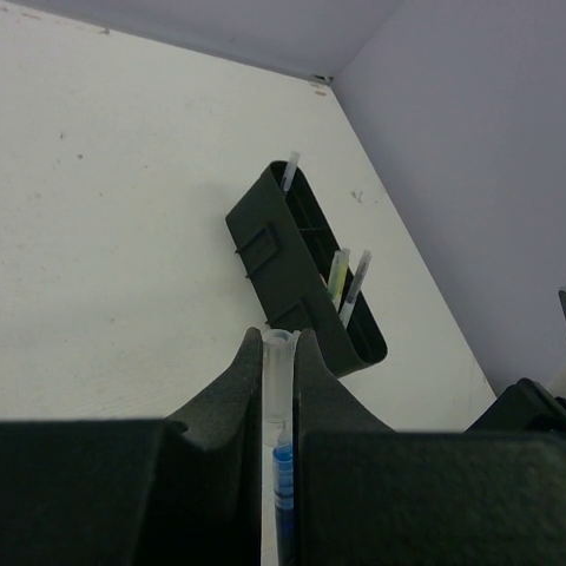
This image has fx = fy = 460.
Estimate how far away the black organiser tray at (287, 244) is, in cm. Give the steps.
Physical size ≈ 22.7 cm
Edges: (254, 184), (347, 373)
Apparent size = √((347 − 254)² + (373 − 184)²) = 211 px
Depth = focal length × physical size ÷ apparent size = 460 × 22.7 ÷ 211 = 49.5 cm
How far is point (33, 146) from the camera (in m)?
0.44
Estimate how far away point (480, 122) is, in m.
0.76
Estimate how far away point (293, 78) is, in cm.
82.0
